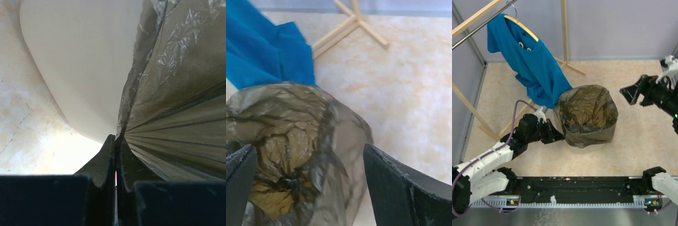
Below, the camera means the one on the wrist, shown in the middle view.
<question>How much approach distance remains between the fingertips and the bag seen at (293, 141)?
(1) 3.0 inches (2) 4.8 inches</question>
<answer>(1) 3.0 inches</answer>
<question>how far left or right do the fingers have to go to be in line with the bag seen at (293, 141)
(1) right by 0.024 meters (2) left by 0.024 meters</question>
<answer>(2) left by 0.024 meters</answer>
